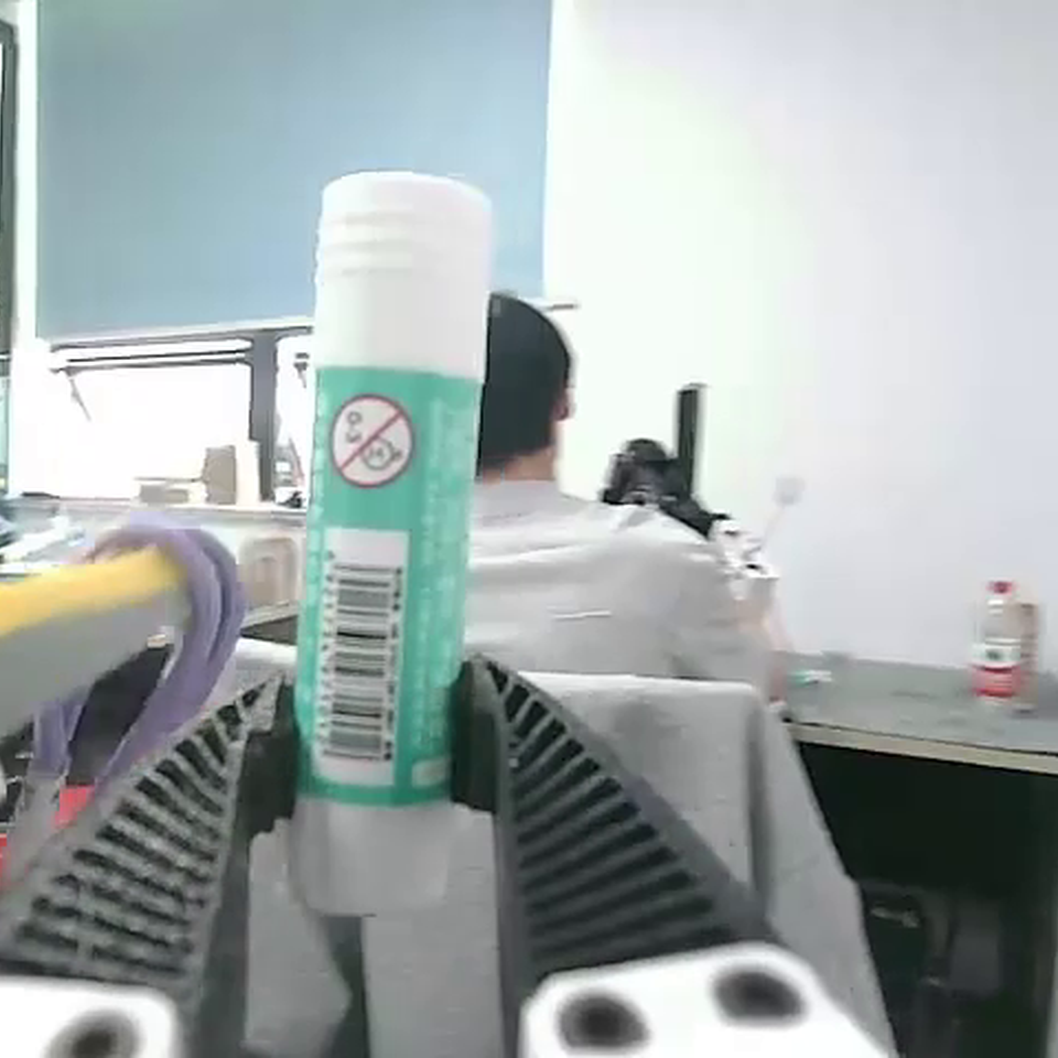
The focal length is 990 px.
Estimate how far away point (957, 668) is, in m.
1.911
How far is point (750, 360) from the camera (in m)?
2.087
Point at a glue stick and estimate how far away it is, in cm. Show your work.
Position in the image: (384, 519)
Endpoints: (362, 912), (409, 173)
Size in the image = √((409 − 362)² + (912 − 173)²) = 740 px
Real size ≈ 9.3 cm
Depth = focal length × real size ÷ size in the image = 990 × 9.3 ÷ 740 = 12.4 cm
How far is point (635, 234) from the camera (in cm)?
222.6
